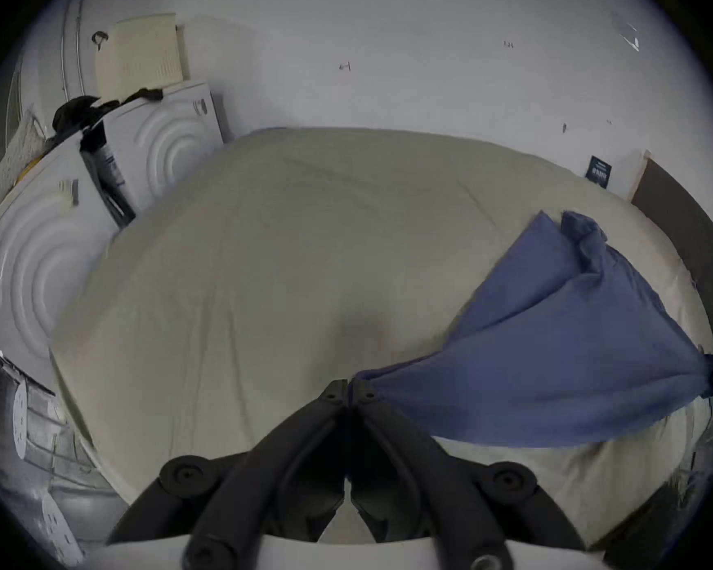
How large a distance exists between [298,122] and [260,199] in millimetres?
769

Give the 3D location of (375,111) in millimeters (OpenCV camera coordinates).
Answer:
(81, -723, 787)

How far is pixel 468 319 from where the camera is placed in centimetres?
21.4

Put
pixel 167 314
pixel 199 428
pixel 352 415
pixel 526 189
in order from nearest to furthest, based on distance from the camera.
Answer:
pixel 352 415, pixel 199 428, pixel 167 314, pixel 526 189

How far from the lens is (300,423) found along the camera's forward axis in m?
0.071

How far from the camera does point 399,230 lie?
30.6cm

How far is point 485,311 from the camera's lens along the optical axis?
21.6cm

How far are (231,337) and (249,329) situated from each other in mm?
21

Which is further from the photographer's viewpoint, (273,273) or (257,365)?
(273,273)

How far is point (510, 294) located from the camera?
0.226 m

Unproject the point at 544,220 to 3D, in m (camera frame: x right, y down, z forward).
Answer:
(0.339, -0.117, 0.319)

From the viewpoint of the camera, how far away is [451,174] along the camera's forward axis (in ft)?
1.440

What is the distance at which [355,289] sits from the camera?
0.807ft

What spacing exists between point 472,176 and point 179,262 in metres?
0.596

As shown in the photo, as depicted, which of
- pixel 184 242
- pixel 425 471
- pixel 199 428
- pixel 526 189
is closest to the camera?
pixel 425 471

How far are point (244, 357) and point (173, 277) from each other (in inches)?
7.82

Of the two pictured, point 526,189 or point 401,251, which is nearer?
point 401,251

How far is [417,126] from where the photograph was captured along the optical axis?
802 millimetres

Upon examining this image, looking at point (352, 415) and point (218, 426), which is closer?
point (352, 415)

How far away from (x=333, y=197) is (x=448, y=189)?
21.3 centimetres

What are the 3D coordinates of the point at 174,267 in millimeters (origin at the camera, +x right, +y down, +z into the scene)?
(-284, -28, 288)

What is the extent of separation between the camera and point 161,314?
0.234 m

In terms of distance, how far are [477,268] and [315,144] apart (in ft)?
1.927
